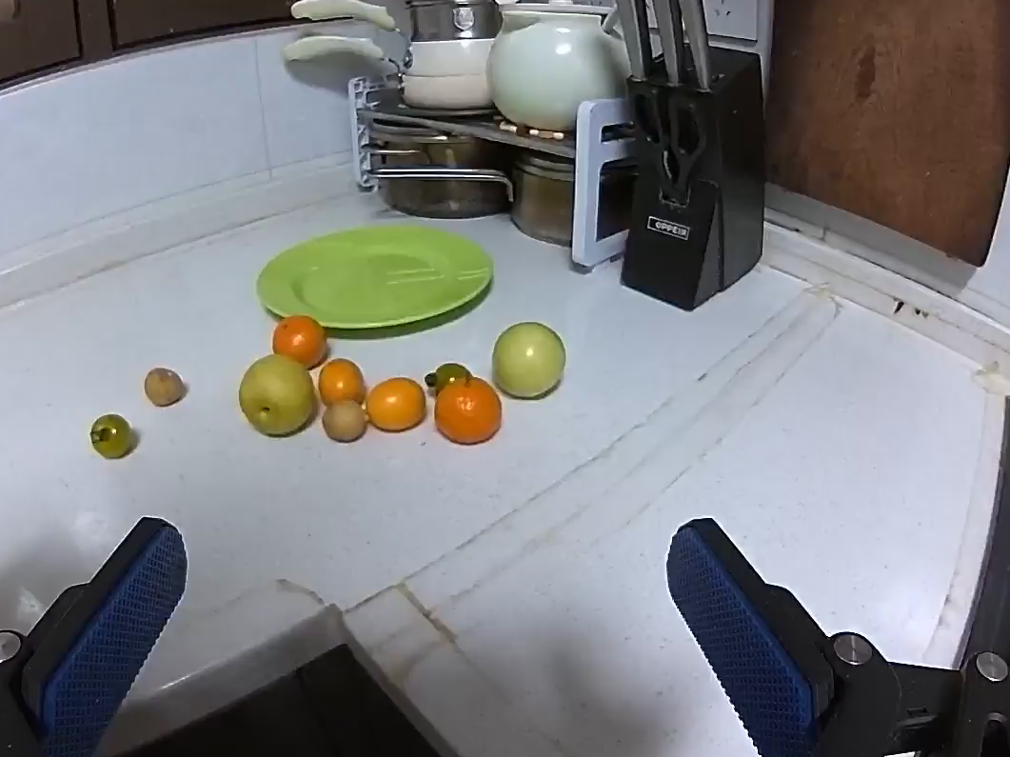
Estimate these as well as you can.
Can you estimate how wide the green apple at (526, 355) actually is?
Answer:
0.048 meters.
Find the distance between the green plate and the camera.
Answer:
0.569 meters.
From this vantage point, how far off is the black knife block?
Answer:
0.461 meters.
